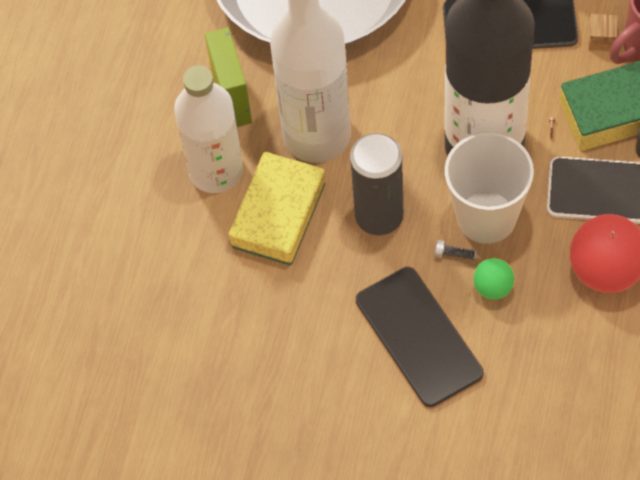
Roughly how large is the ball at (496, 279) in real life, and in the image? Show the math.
Actual size ≈ 4.1 cm
Edges: (473, 279), (513, 279)
Size in the image = 513 − 473 = 40 px
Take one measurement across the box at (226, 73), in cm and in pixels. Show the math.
Actual size ≈ 11.0 cm
Edges: (214, 31), (243, 125)
Size in the image = √((243 − 214)² + (125 − 31)²) = 98 px
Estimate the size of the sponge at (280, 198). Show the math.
Actual size ≈ 11.2 cm
Edges: (257, 255), (296, 161)
Size in the image = √((296 − 257)² + (255 − 161)²) = 102 px
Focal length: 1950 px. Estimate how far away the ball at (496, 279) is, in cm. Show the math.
Distance from the camera = focal length × actual size / size in the image = 1950 × 4.1 / 40 = 199.9 cm
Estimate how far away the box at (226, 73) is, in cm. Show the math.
Distance from the camera = focal length × actual size / size in the image = 1950 × 11.0 / 98 = 218.9 cm
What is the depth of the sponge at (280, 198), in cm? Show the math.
Distance from the camera = focal length × actual size / size in the image = 1950 × 11.2 / 102 = 214.1 cm
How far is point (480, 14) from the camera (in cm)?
188.7
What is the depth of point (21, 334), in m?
2.06
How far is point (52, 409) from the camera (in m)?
2.02
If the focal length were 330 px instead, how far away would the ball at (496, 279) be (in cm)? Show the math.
Distance from the camera = focal length × actual size / size in the image = 330 × 4.1 / 40 = 33.8 cm
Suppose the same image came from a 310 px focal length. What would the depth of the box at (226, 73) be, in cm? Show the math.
Distance from the camera = focal length × actual size / size in the image = 310 × 11.0 / 98 = 34.8 cm
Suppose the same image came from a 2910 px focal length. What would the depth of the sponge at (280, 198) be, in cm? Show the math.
Distance from the camera = focal length × actual size / size in the image = 2910 × 11.2 / 102 = 319.5 cm
